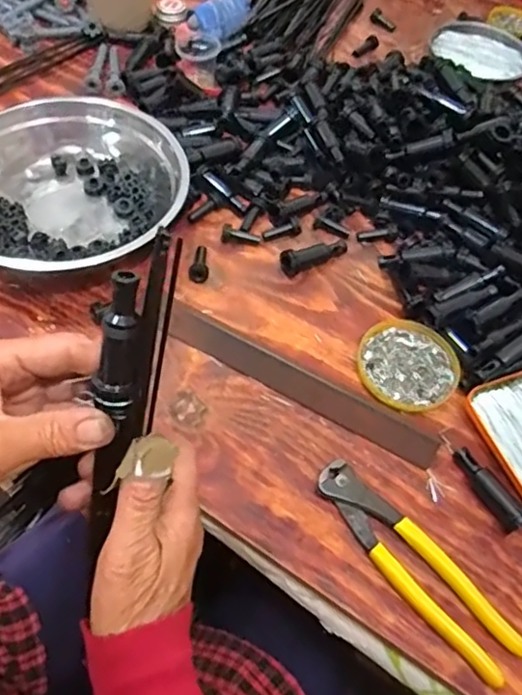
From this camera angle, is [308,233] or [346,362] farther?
[308,233]

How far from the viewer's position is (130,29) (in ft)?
2.482

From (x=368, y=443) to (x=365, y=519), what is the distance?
0.200ft

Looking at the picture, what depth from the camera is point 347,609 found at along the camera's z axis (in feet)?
1.378

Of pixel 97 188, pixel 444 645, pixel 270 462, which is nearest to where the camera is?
pixel 444 645

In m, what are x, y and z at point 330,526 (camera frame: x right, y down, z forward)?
(0.050, 0.128, 0.448)

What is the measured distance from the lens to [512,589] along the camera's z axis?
44.3 cm

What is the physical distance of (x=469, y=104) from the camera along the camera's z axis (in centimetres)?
63.5

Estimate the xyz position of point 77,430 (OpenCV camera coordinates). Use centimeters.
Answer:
(-9.2, 4.1, 30.2)

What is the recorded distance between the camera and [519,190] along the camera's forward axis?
575 millimetres

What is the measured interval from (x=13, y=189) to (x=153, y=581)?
0.439 m

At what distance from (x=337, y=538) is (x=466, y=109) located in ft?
1.497

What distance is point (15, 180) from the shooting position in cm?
59.4

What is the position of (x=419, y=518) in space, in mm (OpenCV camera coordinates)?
(116, 126, 462)

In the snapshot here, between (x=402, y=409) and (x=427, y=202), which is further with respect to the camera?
(x=427, y=202)

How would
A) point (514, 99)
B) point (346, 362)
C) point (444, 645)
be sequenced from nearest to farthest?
point (444, 645) < point (346, 362) < point (514, 99)

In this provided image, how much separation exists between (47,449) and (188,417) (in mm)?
191

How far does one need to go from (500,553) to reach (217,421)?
227 millimetres

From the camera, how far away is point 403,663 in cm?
42.4

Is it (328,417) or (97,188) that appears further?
(97,188)

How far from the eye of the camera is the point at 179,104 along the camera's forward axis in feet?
2.188

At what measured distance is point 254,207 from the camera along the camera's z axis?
1.964 ft

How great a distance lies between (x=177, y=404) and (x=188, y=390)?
16 millimetres
